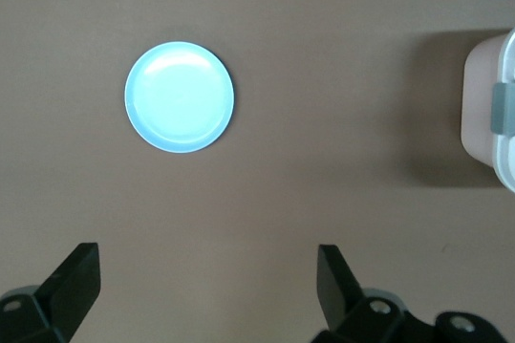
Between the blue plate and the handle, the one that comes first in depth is the handle.
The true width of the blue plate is 19 cm.
